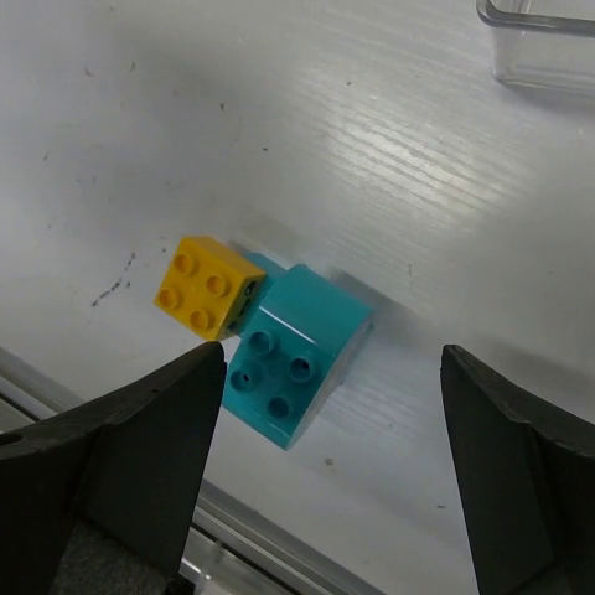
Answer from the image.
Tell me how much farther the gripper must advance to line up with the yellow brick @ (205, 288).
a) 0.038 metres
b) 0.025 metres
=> a
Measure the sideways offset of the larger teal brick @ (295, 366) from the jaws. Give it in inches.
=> Left by 0.5 inches.
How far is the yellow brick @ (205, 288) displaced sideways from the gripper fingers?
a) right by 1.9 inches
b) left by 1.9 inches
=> b
